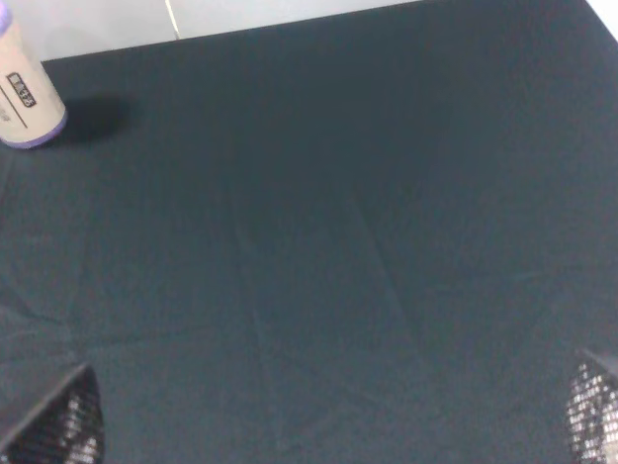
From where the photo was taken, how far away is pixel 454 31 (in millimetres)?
547

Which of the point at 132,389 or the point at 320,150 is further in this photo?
the point at 320,150

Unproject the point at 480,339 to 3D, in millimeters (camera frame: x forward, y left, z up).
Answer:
(353, -101, -63)

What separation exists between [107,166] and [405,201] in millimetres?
238

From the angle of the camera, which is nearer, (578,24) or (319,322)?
(319,322)

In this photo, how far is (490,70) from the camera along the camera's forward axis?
50.7 cm

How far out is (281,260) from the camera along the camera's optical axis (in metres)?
0.403

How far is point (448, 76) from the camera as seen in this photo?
508 mm

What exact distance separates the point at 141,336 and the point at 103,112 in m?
0.236

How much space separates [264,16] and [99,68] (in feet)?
0.536

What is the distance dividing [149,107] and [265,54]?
0.117 metres

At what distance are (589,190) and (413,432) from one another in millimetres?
214

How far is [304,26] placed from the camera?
1.889ft

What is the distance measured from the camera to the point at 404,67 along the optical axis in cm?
52.1

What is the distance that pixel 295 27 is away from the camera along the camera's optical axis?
22.68 inches

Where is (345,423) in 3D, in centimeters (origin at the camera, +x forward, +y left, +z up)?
(33.0, -2.0, -10.6)

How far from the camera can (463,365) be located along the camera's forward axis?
0.345m

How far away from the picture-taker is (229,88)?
1.729ft

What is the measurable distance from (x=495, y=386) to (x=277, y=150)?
24.1 centimetres

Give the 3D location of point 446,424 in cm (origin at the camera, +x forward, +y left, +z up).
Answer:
(32.4, -7.4, -10.4)

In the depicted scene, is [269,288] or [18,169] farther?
[18,169]
